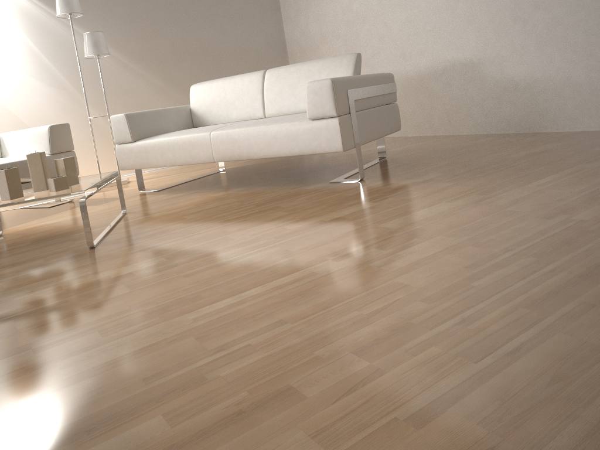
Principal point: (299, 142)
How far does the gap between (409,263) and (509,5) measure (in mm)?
2861

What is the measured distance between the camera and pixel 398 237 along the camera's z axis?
1.69m

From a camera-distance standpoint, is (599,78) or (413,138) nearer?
(599,78)

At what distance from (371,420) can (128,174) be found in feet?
15.2

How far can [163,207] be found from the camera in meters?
2.96

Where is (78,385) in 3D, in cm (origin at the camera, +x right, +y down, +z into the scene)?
(-45, 49, 103)

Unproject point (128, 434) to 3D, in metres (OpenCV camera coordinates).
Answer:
(-0.28, 0.48, 0.84)

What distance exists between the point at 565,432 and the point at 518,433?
6 centimetres

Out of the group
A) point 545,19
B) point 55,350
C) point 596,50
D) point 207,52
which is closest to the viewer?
point 55,350

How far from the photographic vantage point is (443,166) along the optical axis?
9.41 feet

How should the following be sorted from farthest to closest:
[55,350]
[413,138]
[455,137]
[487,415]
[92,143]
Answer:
[92,143] → [413,138] → [455,137] → [55,350] → [487,415]

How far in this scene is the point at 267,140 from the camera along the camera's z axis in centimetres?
291

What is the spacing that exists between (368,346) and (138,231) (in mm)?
1659

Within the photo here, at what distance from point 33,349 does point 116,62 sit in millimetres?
4141

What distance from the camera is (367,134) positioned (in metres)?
2.95

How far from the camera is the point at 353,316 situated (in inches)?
45.4

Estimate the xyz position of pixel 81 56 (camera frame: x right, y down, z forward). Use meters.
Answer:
(-2.05, -0.81, 4.83)

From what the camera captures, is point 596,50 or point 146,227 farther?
point 596,50

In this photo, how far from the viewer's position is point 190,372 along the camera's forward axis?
3.32 feet

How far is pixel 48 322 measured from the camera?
1404 millimetres

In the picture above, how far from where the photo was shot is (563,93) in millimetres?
3459

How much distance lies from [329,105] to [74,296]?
5.02ft
